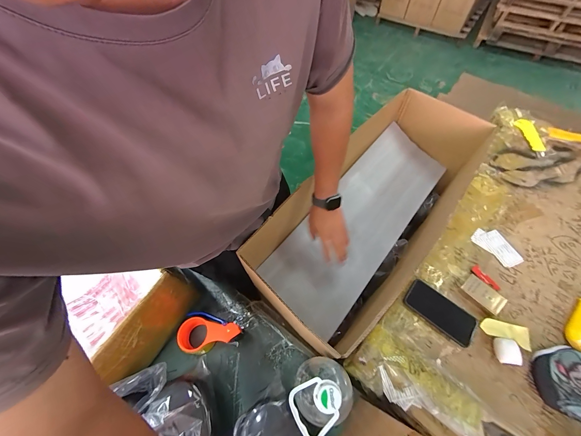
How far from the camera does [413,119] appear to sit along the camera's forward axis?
2.873 ft

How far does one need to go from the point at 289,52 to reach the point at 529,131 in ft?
3.289

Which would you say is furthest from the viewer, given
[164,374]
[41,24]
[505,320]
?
[505,320]

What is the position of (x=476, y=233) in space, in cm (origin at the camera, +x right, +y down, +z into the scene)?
(53.2, 4.4, 70.3)

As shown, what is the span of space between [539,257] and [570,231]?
13.2cm

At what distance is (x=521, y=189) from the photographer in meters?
0.758

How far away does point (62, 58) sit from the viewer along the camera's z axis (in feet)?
0.461

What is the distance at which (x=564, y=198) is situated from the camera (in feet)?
2.402

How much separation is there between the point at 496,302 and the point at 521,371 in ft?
0.464

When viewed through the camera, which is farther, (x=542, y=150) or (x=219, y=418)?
(x=542, y=150)

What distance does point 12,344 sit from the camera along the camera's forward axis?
190mm

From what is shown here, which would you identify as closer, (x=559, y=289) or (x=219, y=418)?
(x=219, y=418)

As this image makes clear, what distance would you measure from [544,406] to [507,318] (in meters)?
0.167

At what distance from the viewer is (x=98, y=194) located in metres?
0.207

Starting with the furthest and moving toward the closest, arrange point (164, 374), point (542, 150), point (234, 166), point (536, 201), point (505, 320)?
point (542, 150) > point (536, 201) > point (505, 320) > point (164, 374) > point (234, 166)

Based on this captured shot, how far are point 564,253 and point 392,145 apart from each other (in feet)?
1.836

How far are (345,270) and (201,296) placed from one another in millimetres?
435

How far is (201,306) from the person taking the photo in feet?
2.315

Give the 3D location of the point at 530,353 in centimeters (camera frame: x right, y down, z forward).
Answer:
(52.9, 29.8, 54.1)

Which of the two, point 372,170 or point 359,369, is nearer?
point 359,369

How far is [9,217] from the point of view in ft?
0.533

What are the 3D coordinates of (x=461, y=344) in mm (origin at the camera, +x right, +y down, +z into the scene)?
(396, 292, 568)

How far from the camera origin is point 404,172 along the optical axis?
0.881 meters
